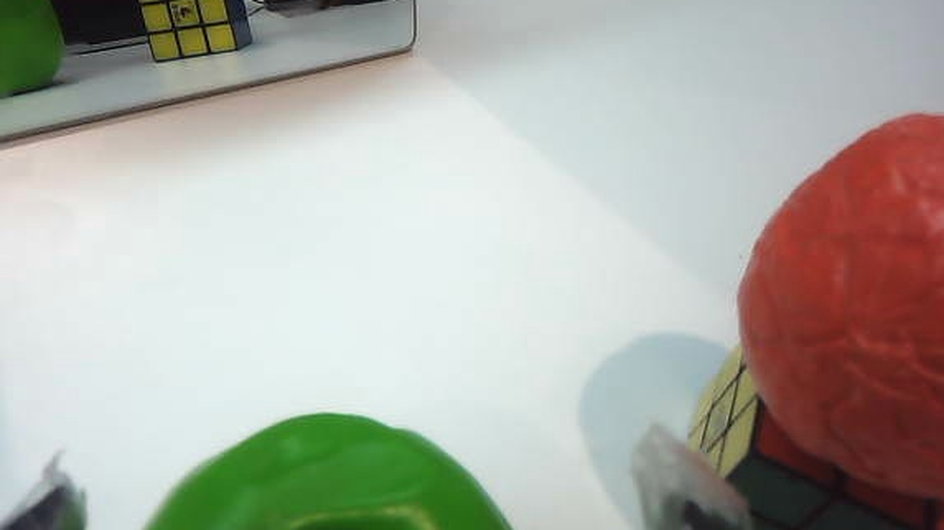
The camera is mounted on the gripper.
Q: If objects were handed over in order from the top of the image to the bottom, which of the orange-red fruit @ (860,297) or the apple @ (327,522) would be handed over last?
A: the apple
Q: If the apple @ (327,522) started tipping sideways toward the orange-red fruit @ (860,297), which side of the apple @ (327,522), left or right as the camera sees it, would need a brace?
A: right
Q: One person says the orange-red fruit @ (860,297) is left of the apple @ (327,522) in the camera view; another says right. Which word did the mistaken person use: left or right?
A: left
